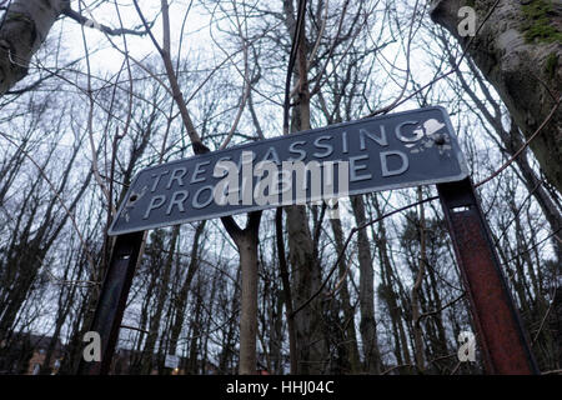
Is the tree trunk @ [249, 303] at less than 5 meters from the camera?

Yep

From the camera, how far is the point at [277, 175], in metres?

2.04

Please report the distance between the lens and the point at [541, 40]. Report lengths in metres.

2.49

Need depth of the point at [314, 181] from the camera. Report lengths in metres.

1.94

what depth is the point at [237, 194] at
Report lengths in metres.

2.06

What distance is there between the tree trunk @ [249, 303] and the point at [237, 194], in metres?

0.61

